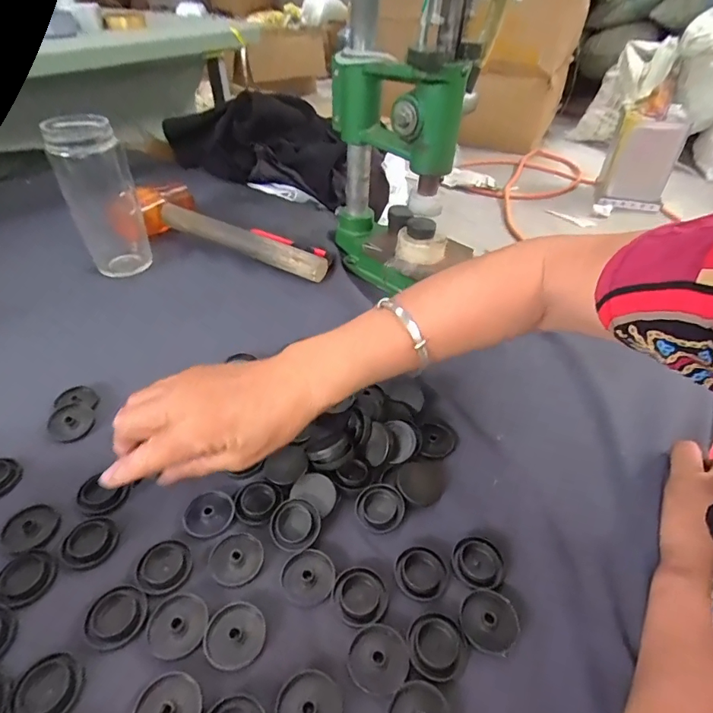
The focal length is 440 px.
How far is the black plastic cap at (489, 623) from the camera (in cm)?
25.8
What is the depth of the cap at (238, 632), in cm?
25.0
